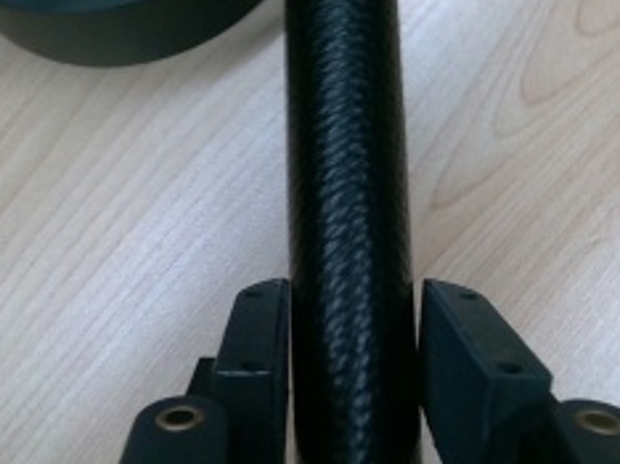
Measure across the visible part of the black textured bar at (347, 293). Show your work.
Physical size ≈ 2.0 cm
Edge pixels: (294, 295), (410, 292)
Size in pixels = sqrt((410 - 294)^2 + (295 - 292)^2) = 116 px
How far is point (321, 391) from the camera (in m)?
0.094
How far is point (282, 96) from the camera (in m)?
0.198
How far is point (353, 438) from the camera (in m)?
0.091
